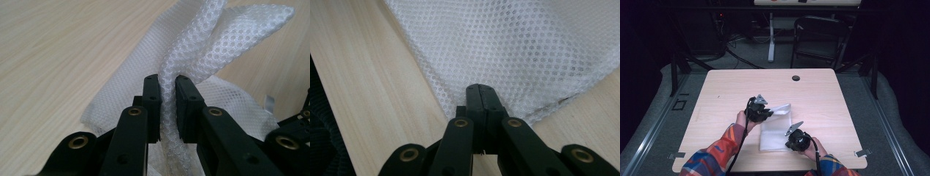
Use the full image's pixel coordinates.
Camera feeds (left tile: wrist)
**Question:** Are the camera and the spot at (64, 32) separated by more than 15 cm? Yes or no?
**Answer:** yes

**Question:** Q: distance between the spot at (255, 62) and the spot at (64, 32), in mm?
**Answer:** approx. 302 mm

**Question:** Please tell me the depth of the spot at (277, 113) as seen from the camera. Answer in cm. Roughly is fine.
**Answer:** approx. 21 cm

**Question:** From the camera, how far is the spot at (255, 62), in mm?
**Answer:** approx. 241 mm

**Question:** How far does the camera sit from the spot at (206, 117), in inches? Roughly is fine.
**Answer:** approx. 3 in

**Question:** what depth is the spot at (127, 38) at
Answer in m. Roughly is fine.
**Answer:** approx. 0.25 m

